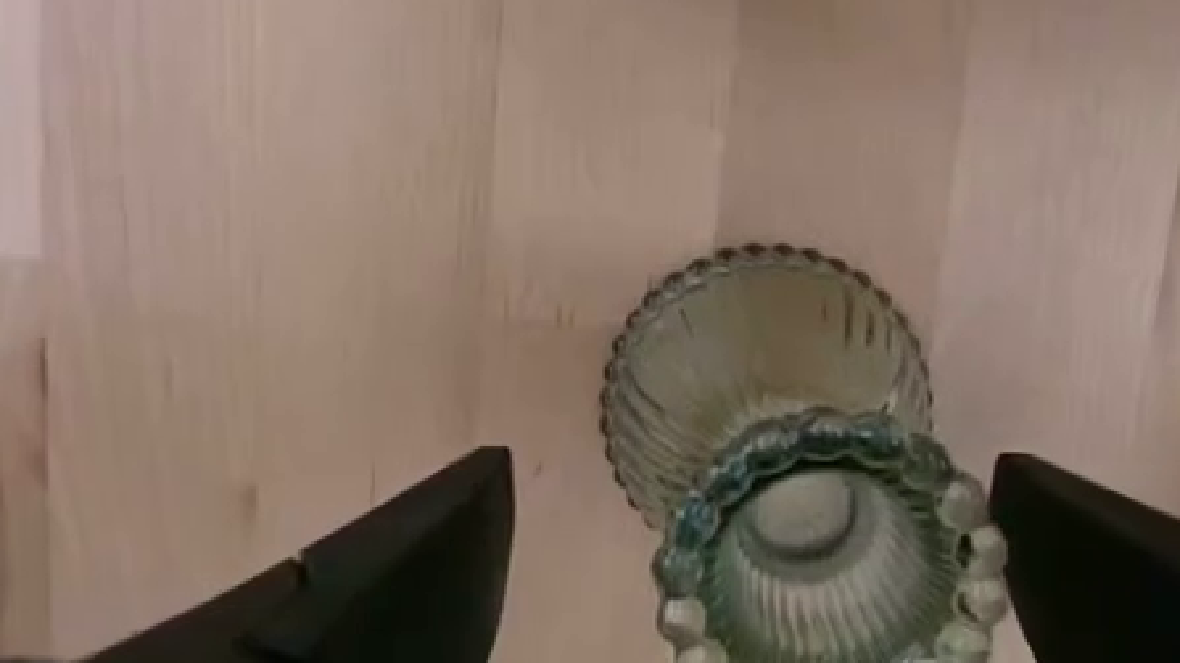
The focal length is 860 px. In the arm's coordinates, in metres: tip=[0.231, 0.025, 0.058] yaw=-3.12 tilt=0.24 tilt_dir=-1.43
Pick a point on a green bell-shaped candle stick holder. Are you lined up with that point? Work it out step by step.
Green bell-shaped candle stick holder: at (801, 495)
Going straight down, the gripper lands at: (766, 494)
Error right in the image ≈ 0.003 m
Error up in the image ≈ 0.001 m
Image right, in the arm's axes = (cos(yaw), sin(yaw)) = (cos(-3.12), sin(-3.12)) = (-1.000, -0.022)
Image up, in the arm's axes = (-sin(yaw), cos(yaw)) = (0.022, -1.000)
Move = error right × image right + error up × image up = 0.003 × (-1.000, -0.022) + 0.001 × (0.022, -1.000) = (-0.003, -0.001) m
New position = tip + move = (0.231, 0.025) + (-0.003, -0.001) = (0.228, 0.024) m
Length of the move = √((-0.003)² + (-0.001)²) = 0.003 m
Lined up (within 0.02 m)? 0.003 < 0.02, so yes
